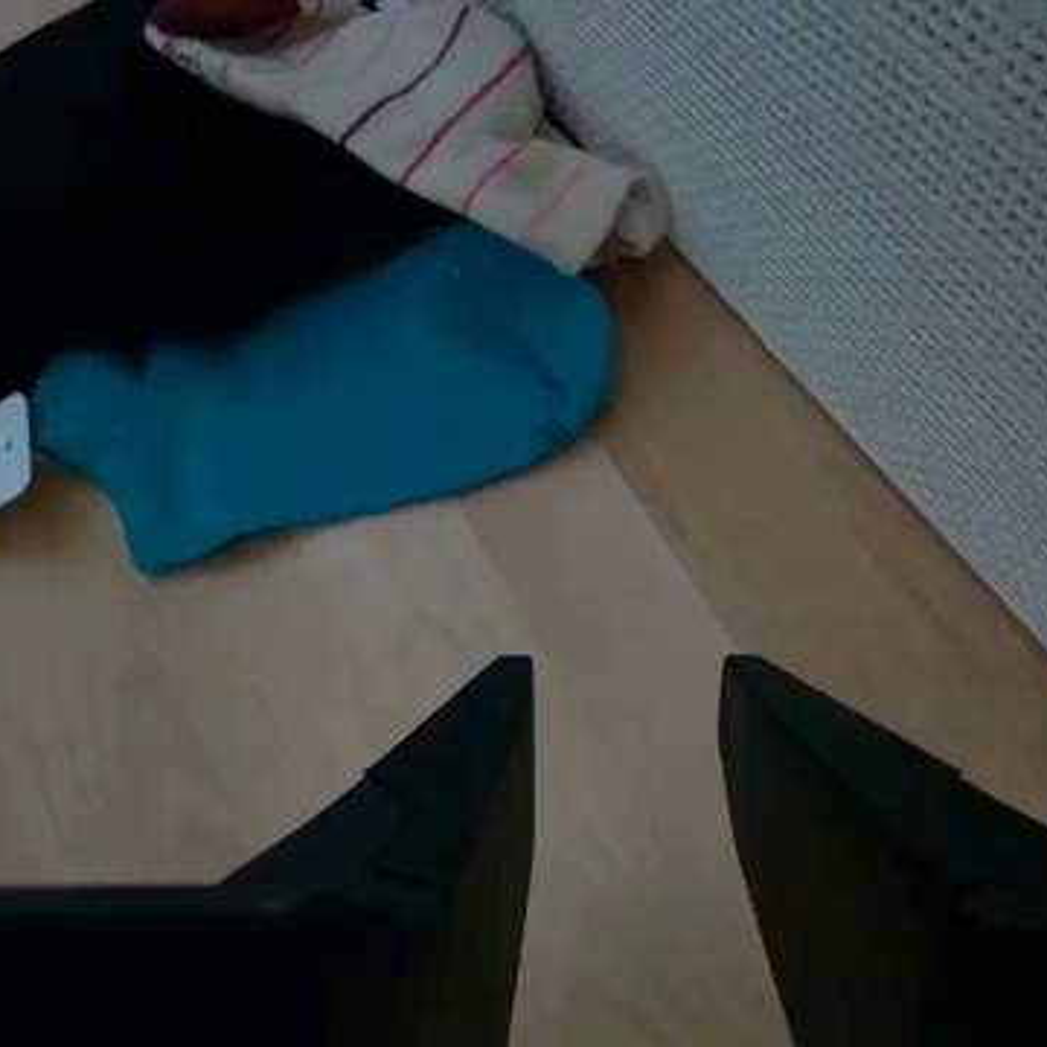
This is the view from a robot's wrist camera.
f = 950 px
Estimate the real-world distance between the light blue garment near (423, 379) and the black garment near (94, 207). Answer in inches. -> 4.2 inches.
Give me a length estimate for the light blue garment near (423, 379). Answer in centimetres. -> 15.8 centimetres.
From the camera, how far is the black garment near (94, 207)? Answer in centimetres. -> 26.9 centimetres.
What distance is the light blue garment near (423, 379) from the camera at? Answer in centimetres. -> 27.5 centimetres.
